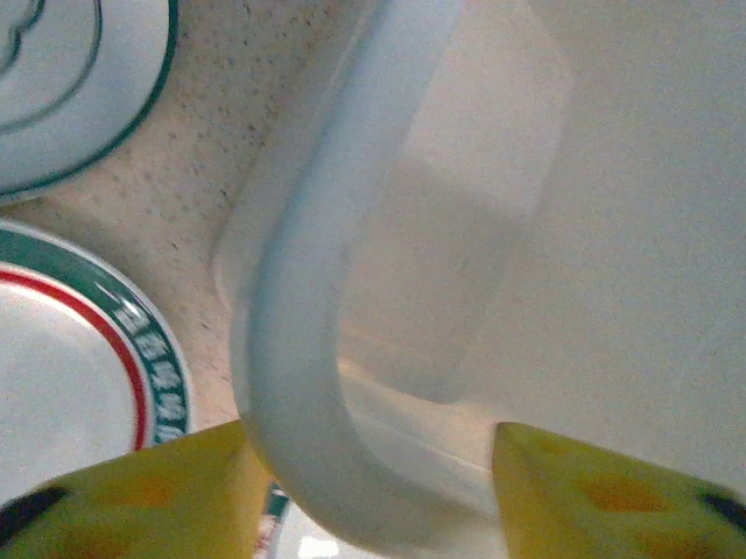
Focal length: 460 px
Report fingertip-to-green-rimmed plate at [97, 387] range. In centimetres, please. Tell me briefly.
About 17.4 cm from the green-rimmed plate at [97, 387].
